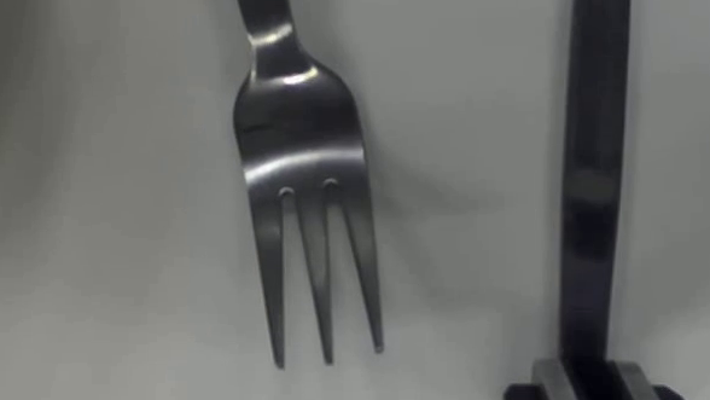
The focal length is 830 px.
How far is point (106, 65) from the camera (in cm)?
16.6
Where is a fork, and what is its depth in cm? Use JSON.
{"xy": [296, 108], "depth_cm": 16.4}
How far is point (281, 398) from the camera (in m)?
0.175
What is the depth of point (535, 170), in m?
0.168
